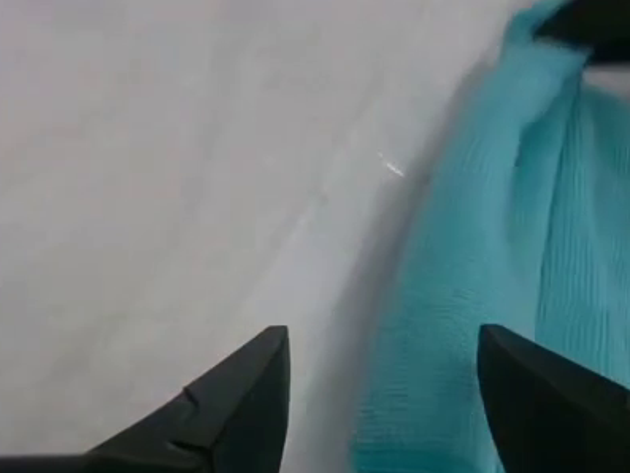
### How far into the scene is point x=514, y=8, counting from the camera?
10.6 in

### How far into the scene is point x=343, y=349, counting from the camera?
6.4 in

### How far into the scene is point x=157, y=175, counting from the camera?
6.6 in

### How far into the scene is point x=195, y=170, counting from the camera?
6.8 in

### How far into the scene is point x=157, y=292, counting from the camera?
6.0 in

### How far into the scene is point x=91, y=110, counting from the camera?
6.8 in

